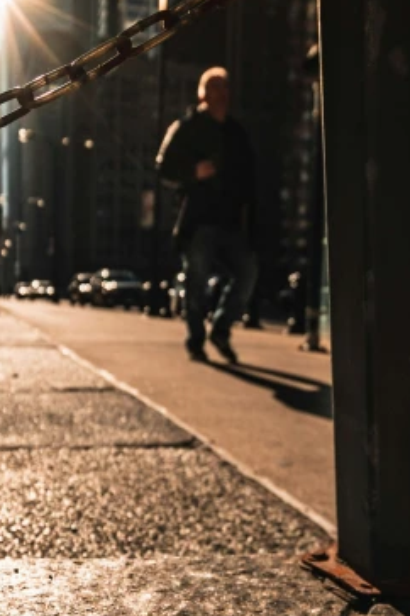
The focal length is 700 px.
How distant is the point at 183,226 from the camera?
16.6ft

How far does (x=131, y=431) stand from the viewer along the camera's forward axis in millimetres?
2548

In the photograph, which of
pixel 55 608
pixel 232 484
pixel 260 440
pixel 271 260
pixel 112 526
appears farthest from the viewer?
pixel 271 260

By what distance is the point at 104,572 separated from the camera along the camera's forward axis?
3.92 ft

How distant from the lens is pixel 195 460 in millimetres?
2157

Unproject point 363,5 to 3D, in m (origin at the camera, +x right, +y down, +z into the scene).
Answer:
(0.24, -0.47, 1.15)

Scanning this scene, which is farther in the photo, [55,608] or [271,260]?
[271,260]

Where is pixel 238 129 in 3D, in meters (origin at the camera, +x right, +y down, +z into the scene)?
(0.22, -1.27, 5.18)

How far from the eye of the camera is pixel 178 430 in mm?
2579

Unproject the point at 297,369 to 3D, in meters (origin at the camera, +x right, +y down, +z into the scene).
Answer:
(0.70, 0.48, 5.41)

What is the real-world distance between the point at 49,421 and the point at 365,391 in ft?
5.94

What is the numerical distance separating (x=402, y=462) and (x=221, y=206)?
13.0 ft

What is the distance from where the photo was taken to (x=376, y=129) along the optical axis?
1.16 meters

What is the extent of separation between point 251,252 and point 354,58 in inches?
159

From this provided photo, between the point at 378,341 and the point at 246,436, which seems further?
the point at 246,436

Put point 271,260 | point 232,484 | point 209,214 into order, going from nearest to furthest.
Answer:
point 232,484 < point 209,214 < point 271,260

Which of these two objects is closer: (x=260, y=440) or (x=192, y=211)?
(x=260, y=440)

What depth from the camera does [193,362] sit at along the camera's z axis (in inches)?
210

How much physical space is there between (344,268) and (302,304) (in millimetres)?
10786

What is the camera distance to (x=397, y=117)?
3.85 feet

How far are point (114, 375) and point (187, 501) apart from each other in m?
2.60

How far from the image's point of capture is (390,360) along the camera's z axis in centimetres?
117

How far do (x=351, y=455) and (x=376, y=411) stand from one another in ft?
0.34
